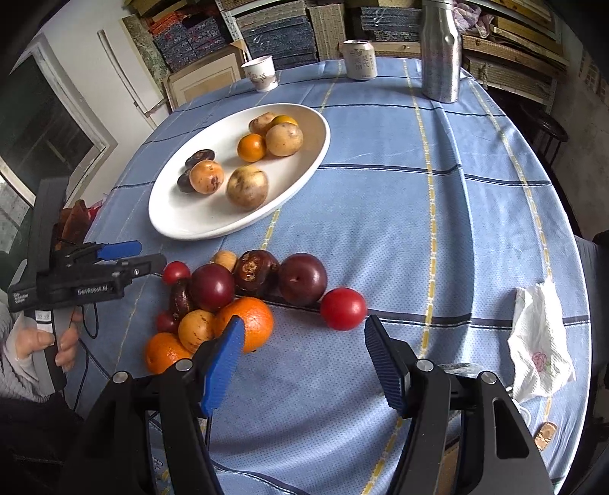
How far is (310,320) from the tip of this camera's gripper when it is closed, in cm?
5.4

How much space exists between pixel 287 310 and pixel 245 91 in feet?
1.889

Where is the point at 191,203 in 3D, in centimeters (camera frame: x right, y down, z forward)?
(-15.0, -7.4, 27.6)

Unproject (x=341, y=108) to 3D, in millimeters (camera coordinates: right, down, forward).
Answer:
(58, -246, 321)

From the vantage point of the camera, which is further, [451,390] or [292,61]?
[292,61]

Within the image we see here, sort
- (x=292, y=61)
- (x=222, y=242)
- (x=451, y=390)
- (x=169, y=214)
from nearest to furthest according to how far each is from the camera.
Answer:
(x=451, y=390)
(x=222, y=242)
(x=169, y=214)
(x=292, y=61)

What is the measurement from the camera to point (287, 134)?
241 millimetres

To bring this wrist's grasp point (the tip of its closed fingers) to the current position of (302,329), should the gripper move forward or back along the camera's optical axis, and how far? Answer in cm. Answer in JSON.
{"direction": "forward", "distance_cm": 5.1}

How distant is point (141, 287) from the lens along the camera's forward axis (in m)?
0.248

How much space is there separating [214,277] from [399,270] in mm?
148

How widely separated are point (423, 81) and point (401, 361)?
445mm

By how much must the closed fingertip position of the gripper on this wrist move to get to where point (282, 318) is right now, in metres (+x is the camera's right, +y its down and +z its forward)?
(-0.021, 0.012, 0.059)

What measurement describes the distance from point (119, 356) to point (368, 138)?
42.8 centimetres

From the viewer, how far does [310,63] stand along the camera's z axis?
99.4 centimetres

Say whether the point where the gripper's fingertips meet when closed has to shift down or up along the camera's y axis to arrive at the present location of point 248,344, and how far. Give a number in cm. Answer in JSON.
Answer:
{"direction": "down", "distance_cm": 2.4}

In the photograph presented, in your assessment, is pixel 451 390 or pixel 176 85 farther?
pixel 176 85

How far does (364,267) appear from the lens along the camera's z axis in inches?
7.47

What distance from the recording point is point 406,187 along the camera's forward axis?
0.219 metres

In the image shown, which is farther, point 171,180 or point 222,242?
point 171,180

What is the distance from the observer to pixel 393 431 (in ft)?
0.408

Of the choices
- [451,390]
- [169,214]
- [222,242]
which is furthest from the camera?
[169,214]

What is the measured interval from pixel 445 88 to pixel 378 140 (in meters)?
0.197

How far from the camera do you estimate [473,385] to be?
0.061 meters

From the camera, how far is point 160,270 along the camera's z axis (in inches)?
7.89

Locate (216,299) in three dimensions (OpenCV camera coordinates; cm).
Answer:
(-7.0, 3.0, 17.1)

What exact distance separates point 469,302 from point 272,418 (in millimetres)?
174

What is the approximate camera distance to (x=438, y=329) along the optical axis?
0.152 metres
